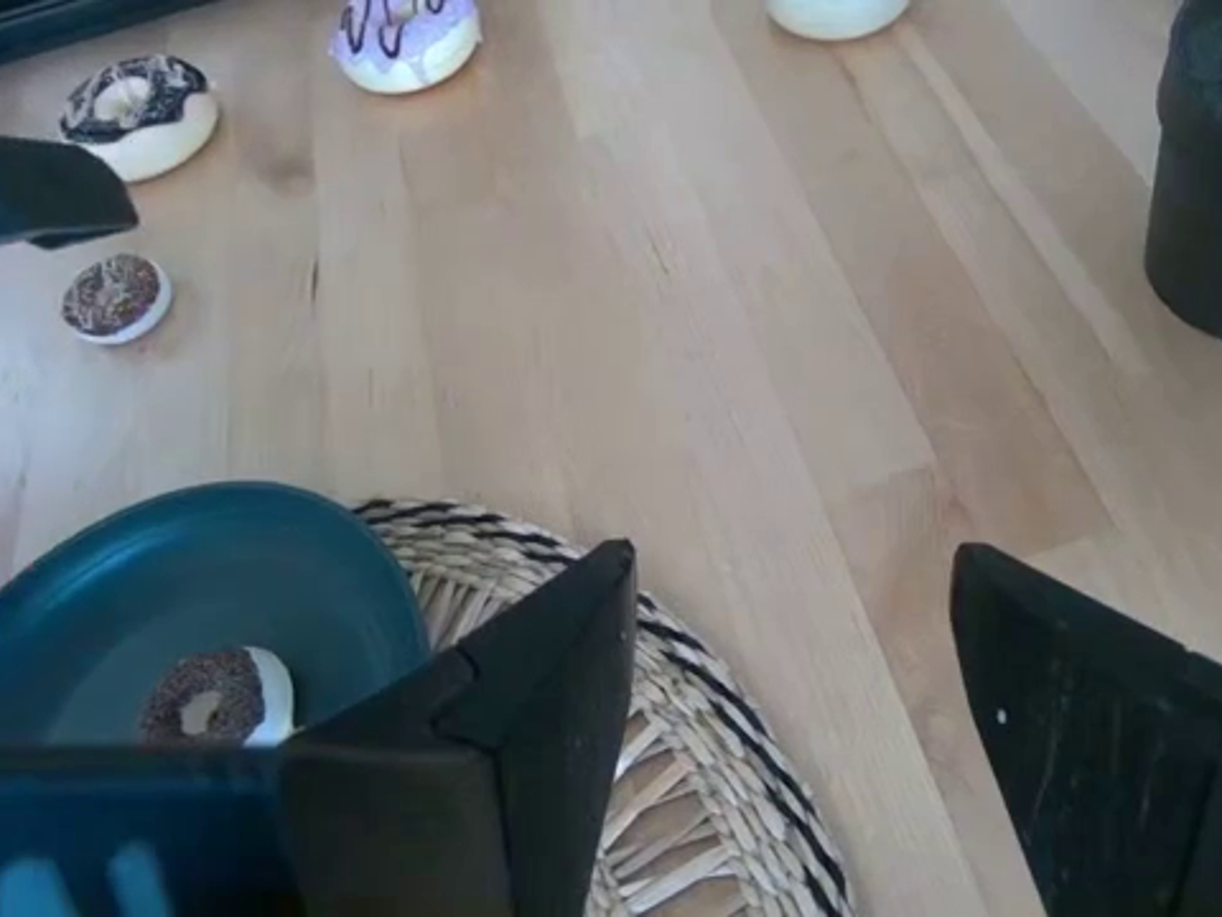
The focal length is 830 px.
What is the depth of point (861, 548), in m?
0.302
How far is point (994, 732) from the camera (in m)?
0.095
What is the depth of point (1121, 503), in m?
0.297
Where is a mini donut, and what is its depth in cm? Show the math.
Position in the image: (243, 673)
Opposite edges: (148, 696), (291, 696)
Size in pixels = 291 - 148 = 143 px
Real size ≈ 4.8 cm
Distance from the camera = focal length * real size / size in pixels = 830 * 4.8 / 143 = 27.9 cm
